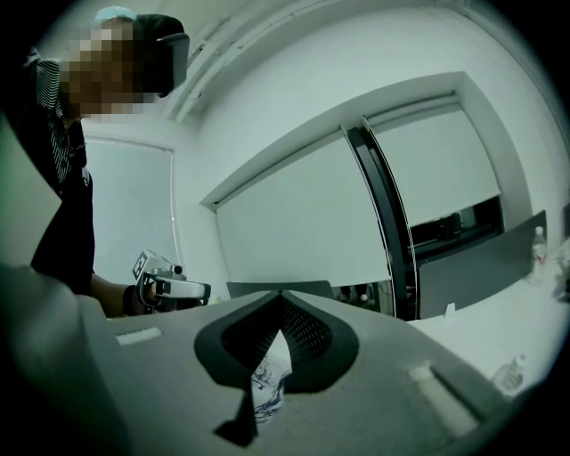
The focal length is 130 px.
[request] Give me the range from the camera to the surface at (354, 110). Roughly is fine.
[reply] roughly 514 mm
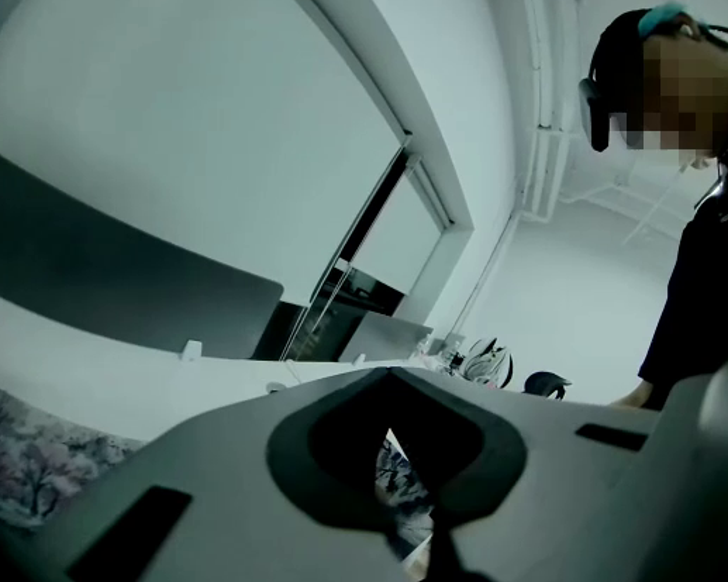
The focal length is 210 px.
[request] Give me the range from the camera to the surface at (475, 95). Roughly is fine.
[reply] roughly 674 mm
